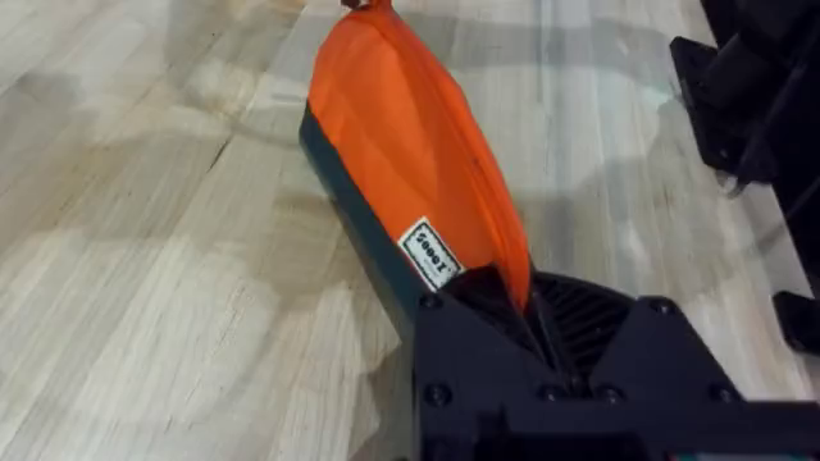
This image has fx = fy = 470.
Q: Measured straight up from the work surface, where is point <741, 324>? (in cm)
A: 0.0
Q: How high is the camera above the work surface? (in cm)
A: 25.2
